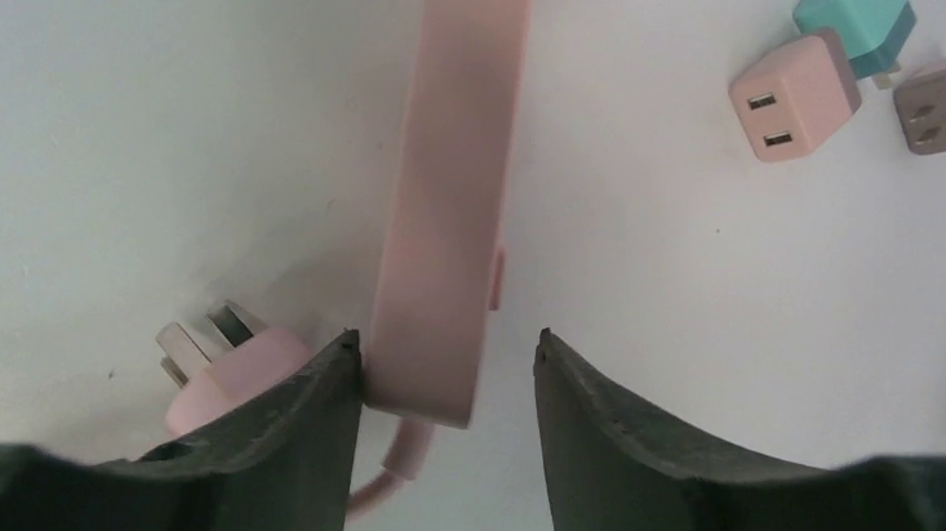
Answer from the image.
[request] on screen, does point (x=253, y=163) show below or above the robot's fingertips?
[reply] Above
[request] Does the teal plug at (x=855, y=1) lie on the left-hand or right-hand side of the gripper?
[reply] Right
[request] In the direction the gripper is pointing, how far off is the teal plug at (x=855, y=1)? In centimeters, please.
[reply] About 16.9 cm
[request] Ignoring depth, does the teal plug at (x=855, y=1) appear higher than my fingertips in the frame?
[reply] Yes
